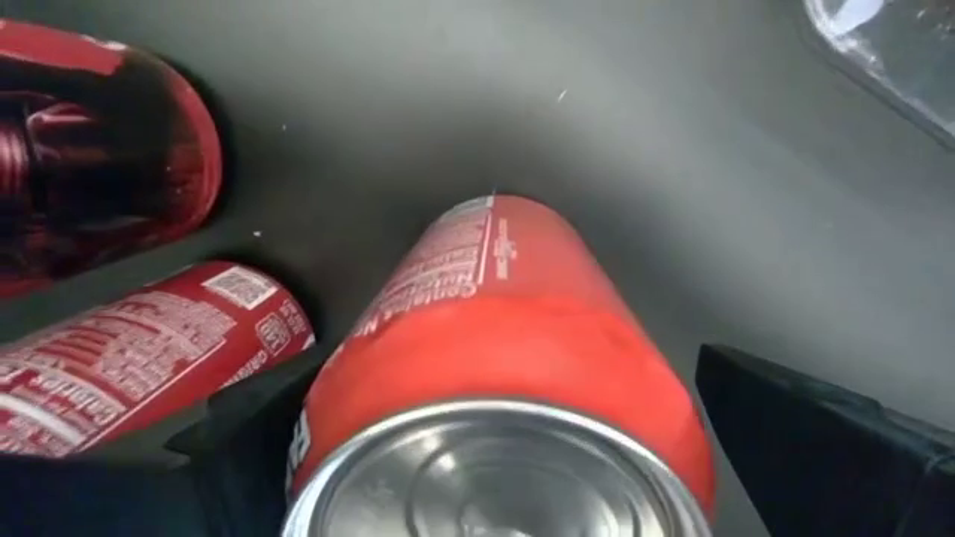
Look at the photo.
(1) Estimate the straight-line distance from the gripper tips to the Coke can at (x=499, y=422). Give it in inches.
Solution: ~2.0 inches
